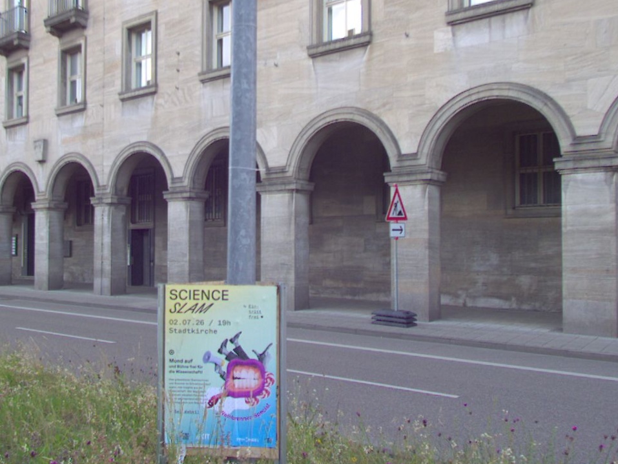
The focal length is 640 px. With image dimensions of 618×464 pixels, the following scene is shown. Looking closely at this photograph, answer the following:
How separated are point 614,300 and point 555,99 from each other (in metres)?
3.91

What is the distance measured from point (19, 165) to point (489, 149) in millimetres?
17214

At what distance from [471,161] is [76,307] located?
12.2m

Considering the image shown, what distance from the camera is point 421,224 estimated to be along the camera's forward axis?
49.4ft

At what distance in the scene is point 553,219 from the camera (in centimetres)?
1700

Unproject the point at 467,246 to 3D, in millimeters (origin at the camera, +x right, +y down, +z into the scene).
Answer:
(4117, 376, 18072)

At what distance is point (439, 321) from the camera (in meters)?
15.2

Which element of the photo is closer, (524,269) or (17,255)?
(524,269)

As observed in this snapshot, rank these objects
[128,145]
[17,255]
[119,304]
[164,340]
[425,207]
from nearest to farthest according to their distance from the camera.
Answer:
1. [164,340]
2. [425,207]
3. [119,304]
4. [128,145]
5. [17,255]

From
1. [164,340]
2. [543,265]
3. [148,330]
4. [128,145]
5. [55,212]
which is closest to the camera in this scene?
[164,340]

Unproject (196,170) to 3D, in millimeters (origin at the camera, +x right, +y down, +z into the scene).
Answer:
(-3374, -1787, 19032)

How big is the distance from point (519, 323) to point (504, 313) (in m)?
2.09

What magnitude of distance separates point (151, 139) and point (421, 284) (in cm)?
977

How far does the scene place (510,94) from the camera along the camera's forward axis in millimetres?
14110

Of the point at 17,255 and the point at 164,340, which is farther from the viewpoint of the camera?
the point at 17,255

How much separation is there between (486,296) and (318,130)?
6116mm

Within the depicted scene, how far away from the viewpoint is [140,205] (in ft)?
82.9

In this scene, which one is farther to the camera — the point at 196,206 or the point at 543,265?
the point at 196,206

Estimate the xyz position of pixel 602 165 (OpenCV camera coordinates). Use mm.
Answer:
(5408, -1208, 13117)

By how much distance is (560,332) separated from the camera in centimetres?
1352

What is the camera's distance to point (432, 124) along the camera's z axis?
14900mm

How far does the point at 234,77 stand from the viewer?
3.59 meters

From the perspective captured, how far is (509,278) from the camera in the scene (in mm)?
17458
